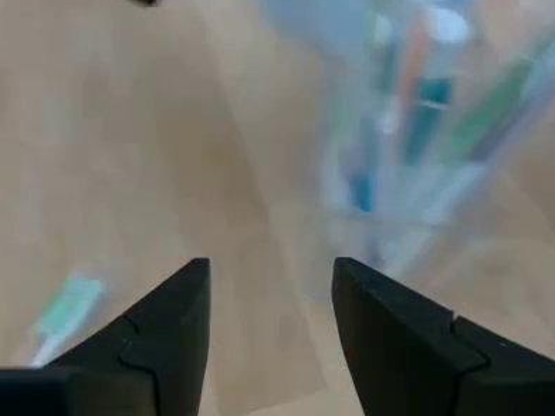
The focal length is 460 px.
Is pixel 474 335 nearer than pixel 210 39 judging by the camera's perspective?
Yes

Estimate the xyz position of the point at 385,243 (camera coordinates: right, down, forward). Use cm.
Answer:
(5.3, 1.8, 23.6)

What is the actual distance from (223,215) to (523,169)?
17.2 centimetres

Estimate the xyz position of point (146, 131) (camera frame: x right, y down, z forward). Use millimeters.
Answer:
(-80, -47, 272)

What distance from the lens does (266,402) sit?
199 mm

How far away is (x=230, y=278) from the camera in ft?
0.746

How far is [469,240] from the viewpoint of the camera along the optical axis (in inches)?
9.78

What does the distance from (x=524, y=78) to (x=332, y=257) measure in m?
0.117

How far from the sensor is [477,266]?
24.1 centimetres

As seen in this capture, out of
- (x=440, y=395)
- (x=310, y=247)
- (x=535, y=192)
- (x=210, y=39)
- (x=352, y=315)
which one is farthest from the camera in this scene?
(x=210, y=39)

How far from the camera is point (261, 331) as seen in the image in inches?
8.47

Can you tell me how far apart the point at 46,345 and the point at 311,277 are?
5.08 inches

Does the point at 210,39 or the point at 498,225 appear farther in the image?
the point at 210,39

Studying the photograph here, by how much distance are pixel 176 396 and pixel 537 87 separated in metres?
0.150

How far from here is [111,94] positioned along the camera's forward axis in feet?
0.940

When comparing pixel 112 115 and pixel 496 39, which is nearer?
pixel 112 115

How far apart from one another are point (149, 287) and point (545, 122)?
25.4 cm

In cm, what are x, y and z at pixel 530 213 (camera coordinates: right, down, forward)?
(13.3, 0.3, 26.0)

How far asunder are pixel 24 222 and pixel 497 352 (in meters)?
0.236

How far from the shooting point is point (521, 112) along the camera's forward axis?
0.539ft

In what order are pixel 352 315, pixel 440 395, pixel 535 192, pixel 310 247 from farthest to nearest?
pixel 535 192 → pixel 310 247 → pixel 352 315 → pixel 440 395

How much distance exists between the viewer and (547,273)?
242mm

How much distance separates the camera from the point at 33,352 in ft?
0.657
